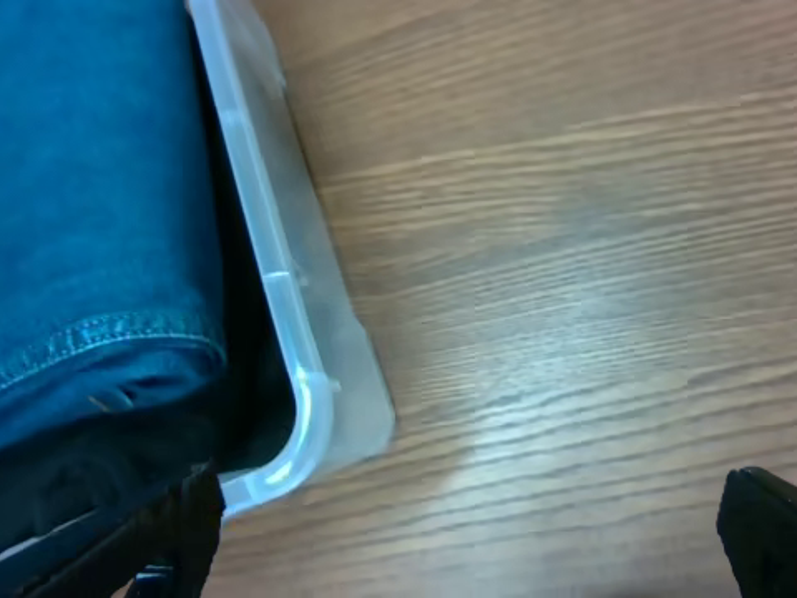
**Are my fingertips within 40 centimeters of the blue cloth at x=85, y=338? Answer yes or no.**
Yes.

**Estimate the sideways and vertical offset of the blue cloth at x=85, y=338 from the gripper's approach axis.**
Left by 14.6 centimeters, down by 2.7 centimeters.

